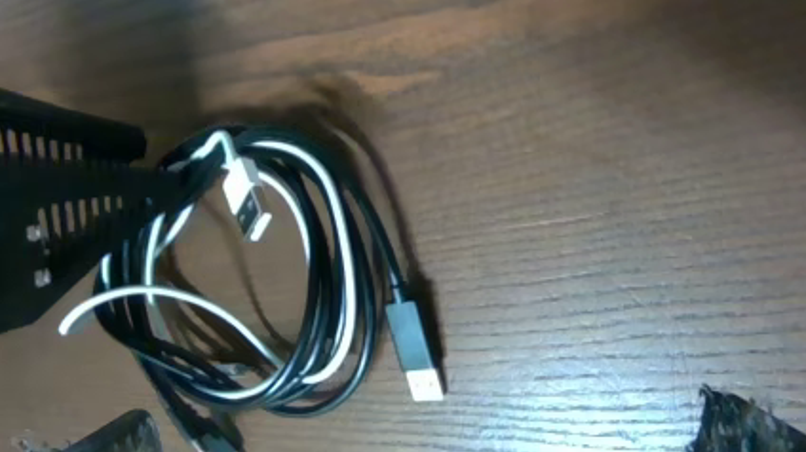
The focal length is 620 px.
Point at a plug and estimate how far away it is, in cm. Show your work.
Position in the image: (411, 342)
Endpoints: (397, 303), (430, 402)
Apparent span = √((430 − 397)² + (402 − 303)²) = 104 px
Physical span ≈ 4.0 cm
Depth = focal length × physical span / apparent span = 620 × 4.0 / 104 = 23.8 cm
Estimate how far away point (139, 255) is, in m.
0.278
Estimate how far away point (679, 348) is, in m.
0.190
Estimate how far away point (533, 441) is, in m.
0.215
